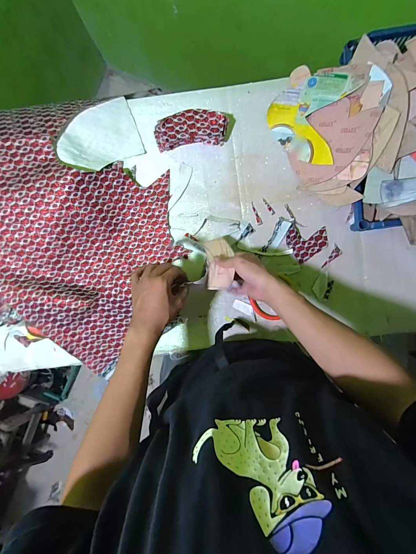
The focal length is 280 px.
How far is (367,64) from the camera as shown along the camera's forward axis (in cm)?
52.7

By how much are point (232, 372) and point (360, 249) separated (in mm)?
426

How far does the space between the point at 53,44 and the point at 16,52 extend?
184 millimetres

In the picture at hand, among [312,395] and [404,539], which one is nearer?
[404,539]

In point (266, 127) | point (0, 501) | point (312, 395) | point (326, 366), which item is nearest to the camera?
point (312, 395)

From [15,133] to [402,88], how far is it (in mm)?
761

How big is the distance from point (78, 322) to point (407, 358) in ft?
5.148

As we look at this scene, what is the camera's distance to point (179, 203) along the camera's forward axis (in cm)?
64.3

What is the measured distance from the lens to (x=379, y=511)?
0.182 m

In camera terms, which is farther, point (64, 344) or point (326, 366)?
point (64, 344)

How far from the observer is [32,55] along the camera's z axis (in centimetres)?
95.2

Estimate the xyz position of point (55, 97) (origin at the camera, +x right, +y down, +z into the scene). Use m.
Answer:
(-0.622, -0.731, 1.131)

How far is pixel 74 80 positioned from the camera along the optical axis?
1.179 m

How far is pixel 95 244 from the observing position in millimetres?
636

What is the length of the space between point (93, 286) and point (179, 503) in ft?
1.675

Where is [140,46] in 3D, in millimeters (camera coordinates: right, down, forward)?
(-263, -897, 1080)

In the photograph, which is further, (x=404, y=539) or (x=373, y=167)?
(x=373, y=167)

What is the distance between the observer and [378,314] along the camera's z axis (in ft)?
2.111

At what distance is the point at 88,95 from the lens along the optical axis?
4.201 ft

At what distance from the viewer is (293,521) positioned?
19.0 cm

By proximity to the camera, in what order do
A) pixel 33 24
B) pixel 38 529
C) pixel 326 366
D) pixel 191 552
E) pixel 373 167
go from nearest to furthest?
pixel 191 552 → pixel 38 529 → pixel 326 366 → pixel 373 167 → pixel 33 24

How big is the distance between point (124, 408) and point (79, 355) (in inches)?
12.22

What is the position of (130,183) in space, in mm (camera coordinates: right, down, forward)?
(-176, -213, 634)
